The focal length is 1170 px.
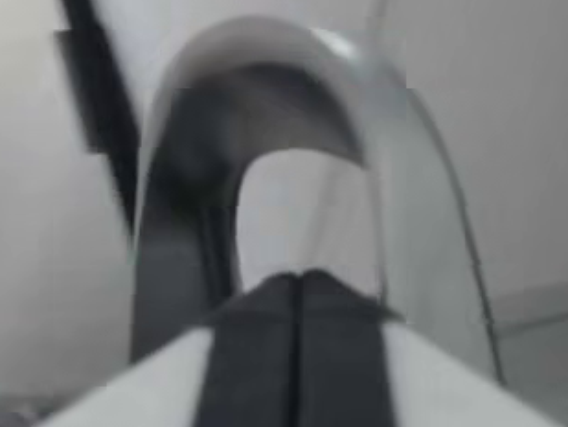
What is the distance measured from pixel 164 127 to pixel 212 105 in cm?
1.4

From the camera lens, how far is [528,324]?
27.0 cm

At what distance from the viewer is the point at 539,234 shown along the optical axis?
0.410 metres

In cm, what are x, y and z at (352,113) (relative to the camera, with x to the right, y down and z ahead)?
(0.9, -1.3, 15.6)

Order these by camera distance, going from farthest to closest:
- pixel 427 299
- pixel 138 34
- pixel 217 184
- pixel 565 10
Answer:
pixel 138 34, pixel 565 10, pixel 217 184, pixel 427 299

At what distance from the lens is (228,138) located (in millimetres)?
207

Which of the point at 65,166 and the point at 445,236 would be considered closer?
the point at 445,236

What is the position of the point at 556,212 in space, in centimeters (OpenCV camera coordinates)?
(9.2, 0.0, 39.8)

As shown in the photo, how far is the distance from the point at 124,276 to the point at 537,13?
46.2 cm

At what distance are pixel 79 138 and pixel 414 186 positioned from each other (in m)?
0.630

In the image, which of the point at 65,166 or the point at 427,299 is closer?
the point at 427,299

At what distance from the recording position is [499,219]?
427 millimetres

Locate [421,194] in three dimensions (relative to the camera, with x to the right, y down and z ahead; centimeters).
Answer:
(1.7, -0.2, 14.6)

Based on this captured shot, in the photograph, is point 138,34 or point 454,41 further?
point 138,34

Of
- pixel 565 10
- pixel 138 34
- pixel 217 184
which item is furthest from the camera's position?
pixel 138 34

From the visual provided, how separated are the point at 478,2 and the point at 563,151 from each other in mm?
59

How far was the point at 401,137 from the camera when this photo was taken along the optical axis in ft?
0.491

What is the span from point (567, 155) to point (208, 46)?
21.9cm

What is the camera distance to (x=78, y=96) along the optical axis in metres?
0.731

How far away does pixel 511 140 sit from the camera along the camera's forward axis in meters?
0.408

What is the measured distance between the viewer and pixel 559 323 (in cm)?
26.8

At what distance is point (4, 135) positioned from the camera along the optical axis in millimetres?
763

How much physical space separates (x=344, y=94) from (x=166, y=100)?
0.058m
